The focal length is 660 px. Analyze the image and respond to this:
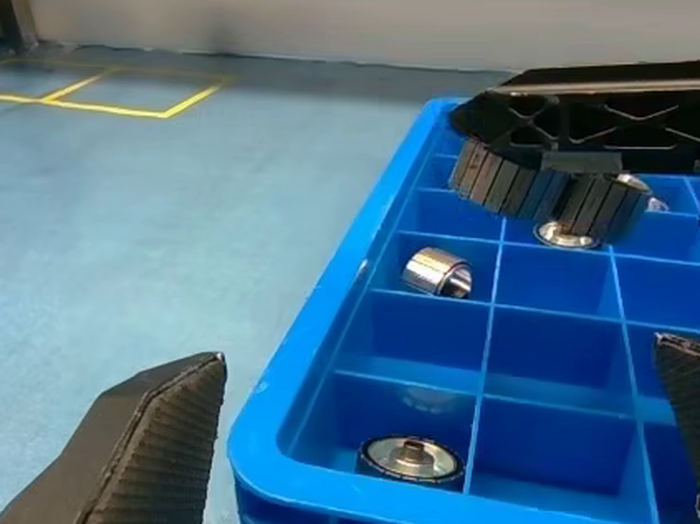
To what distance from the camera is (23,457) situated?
269 millimetres

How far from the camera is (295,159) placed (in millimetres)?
568

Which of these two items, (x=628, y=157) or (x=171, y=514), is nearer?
(x=171, y=514)

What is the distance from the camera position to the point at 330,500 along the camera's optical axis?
0.156m

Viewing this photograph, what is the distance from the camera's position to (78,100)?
2.460ft

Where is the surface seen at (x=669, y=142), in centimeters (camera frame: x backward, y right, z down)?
(-16.2, 8.1, -3.0)

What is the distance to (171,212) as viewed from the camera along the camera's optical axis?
1.553ft

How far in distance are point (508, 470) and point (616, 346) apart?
2.89 inches

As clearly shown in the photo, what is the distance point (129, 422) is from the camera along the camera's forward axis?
0.075 m

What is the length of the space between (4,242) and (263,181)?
189 millimetres

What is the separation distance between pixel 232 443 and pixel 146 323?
7.51 inches

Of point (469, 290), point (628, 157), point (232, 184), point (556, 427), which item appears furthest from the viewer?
point (232, 184)

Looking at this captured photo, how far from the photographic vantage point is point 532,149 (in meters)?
0.184

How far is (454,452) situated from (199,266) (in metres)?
0.230

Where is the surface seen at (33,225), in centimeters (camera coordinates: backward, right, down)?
(-45.9, -22.0, -2.5)

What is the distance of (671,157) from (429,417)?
0.384 ft

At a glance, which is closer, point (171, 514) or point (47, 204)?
point (171, 514)

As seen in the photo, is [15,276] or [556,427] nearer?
[556,427]

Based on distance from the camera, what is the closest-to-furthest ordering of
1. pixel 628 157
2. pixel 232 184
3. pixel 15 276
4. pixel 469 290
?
pixel 628 157 < pixel 469 290 < pixel 15 276 < pixel 232 184

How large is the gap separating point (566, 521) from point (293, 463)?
0.226 ft

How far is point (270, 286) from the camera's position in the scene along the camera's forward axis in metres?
0.379

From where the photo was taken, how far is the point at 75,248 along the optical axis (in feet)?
1.404

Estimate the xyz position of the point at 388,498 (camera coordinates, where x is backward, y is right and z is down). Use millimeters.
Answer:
(-156, 9, 58)
